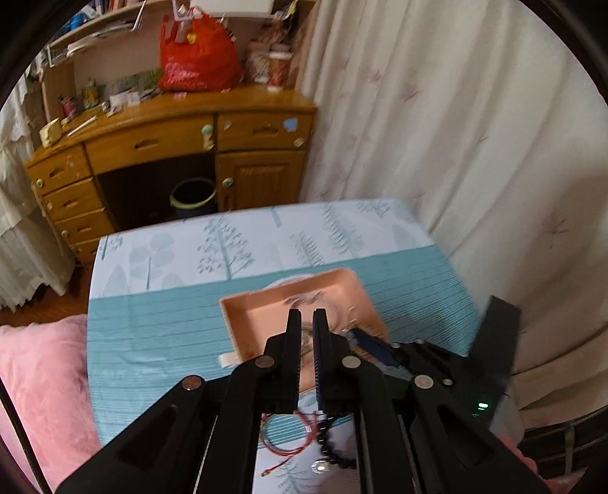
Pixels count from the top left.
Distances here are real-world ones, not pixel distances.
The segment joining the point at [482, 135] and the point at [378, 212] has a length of 29.1 cm.
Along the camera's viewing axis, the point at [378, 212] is 48.5 cm out.
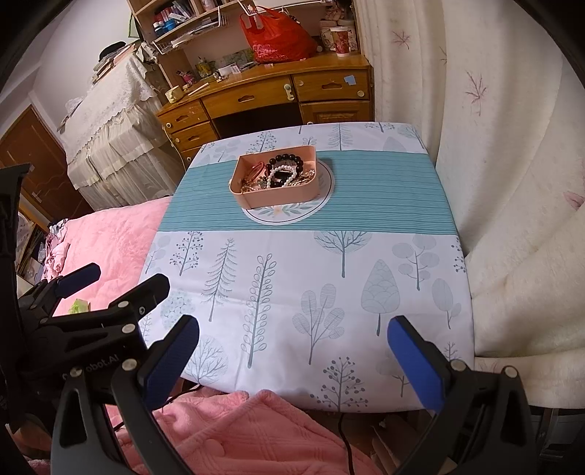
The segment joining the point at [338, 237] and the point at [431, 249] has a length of 16.5 cm.
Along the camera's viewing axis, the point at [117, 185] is 136.3 cm out.
